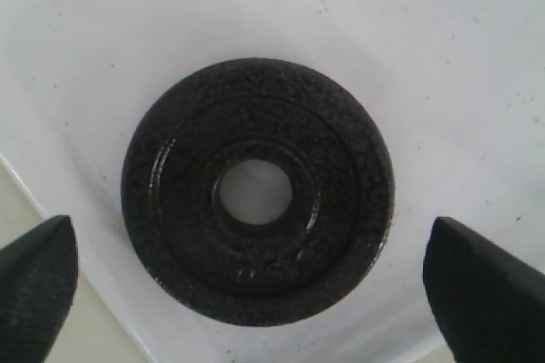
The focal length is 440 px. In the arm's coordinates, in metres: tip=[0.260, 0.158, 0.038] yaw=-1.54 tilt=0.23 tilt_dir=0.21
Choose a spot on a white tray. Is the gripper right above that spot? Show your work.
White tray: pixel (426, 22)
Spot straight below the gripper: (257, 202)
Offset right in the picture ≈ 0.056 m
Offset up in the picture ≈ 0.064 m
Picture right, in the arm's axes = (cos(yaw), sin(yaw)) = (cos(-1.54), sin(-1.54)) = (0.031, -1.000)
Picture up, in the arm's axes = (-sin(yaw), cos(yaw)) = (1.000, 0.031)
Move = offset right × picture right + offset up × picture up = 0.056 × (0.031, -1.000) + 0.064 × (1.000, 0.031) = (0.066, -0.054) m
Target = tip + move = (0.260, 0.158) + (0.066, -0.054) = (0.326, 0.104) m
Distance to move = √(0.066² + (-0.054)²) = 0.085 m
Lined up (within 0.02 m)? 0.085 ≥ 0.02, so no
